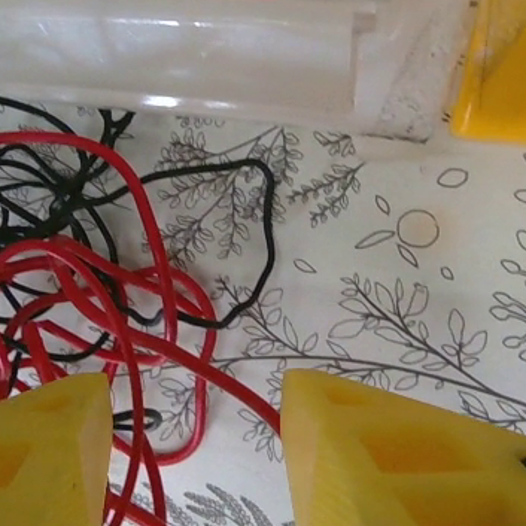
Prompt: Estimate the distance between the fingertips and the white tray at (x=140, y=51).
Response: About 6.3 centimeters.

